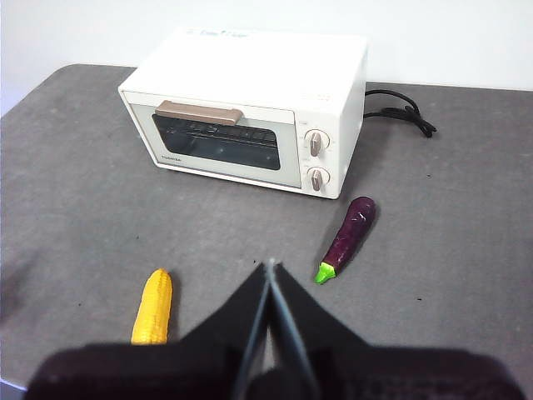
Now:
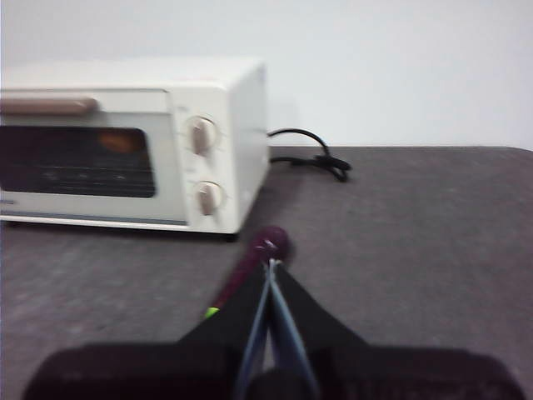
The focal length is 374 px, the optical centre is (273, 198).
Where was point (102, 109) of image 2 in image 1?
[245, 117]
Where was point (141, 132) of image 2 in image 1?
[273, 132]
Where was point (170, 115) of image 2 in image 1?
[295, 126]
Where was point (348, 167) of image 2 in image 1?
[433, 130]
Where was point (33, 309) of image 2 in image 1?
[210, 243]
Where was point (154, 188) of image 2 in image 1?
[280, 166]
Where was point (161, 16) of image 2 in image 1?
out of view
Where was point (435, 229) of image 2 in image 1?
[499, 200]
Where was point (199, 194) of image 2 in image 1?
[312, 178]
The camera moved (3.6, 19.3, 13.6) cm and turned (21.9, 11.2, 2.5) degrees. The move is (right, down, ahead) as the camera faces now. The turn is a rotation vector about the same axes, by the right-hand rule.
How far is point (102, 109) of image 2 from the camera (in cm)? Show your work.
In image 1: (245, 117)
Lens distortion: small
Corrected for the turn = (245, 117) rotated by (-21.9, -11.2, -2.5) degrees = (169, 265)
Shift in y = 265 - 109 = 156 px
Pixels from centre = 265 - 198 = 67 px
Depth = (focal length · move down - pixels from centre · move ahead) / shift = (374 · 19.3 - 67 · 13.6) / 156 = (7218.2 - 911.2) / 156 = 6307 / 156 = 40.4 cm
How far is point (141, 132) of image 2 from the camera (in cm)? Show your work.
In image 1: (273, 132)
Lens distortion: small
Corrected for the turn = (273, 132) rotated by (-21.9, -11.2, -2.5) degrees = (198, 279)
Shift in y = 279 - 132 = 147 px
Pixels from centre = 279 - 198 = 81 px
Depth = (focal length · move down - pixels from centre · move ahead) / shift = (374 · 19.3 - 81 · 13.6) / 147 = (7218.2 - 1101.6) / 147 = 6116.6 / 147 = 41.6 cm
